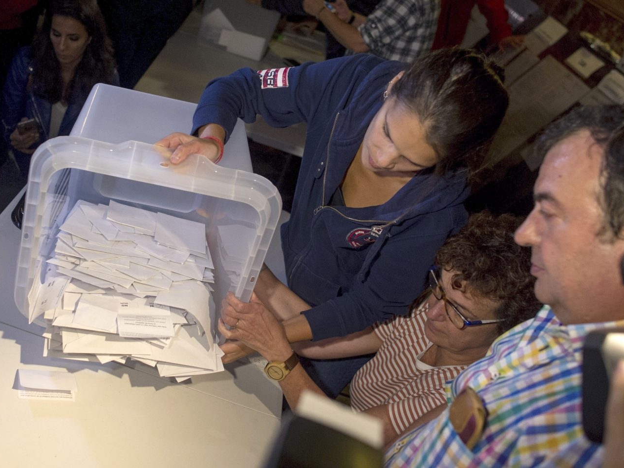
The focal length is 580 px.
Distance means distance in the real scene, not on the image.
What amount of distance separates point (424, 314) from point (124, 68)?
138 cm

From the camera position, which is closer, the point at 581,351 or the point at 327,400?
the point at 327,400

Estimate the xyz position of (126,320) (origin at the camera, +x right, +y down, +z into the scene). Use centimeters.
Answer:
(-39, 18, 121)

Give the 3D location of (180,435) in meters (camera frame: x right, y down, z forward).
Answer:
(-0.28, 0.44, 1.25)

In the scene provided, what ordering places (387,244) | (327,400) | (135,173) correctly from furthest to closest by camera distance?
1. (387,244)
2. (135,173)
3. (327,400)

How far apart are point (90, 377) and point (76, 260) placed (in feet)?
0.90

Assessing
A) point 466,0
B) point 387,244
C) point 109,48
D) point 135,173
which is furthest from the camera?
point 466,0

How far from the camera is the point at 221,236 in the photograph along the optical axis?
1.42 metres

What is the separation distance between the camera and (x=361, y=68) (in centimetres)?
145

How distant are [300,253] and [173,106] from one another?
1.68 feet

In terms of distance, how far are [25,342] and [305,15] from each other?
7.93 feet

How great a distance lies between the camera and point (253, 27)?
2756mm

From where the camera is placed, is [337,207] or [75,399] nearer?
[75,399]

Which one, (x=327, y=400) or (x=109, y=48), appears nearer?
(x=327, y=400)

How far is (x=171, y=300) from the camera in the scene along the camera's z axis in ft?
4.10

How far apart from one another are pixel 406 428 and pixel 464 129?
0.71 meters

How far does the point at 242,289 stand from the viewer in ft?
4.23

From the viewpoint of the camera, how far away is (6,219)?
4.88 feet

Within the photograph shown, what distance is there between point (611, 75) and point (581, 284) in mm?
2250

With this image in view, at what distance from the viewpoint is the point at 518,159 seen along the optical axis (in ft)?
9.63

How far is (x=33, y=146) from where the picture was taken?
79.8 inches

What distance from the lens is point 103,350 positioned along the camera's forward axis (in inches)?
47.3

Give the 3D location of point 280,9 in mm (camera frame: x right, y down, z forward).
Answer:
(-142, -1021, 2632)
